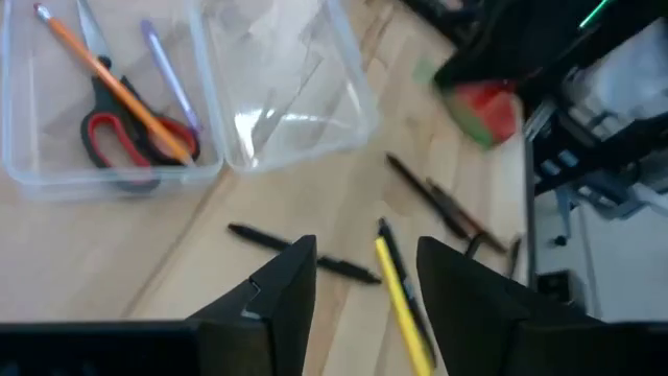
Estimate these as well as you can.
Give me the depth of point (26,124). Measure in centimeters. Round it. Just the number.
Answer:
23
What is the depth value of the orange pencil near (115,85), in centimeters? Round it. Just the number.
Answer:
26
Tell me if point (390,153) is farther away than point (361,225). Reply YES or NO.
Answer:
YES
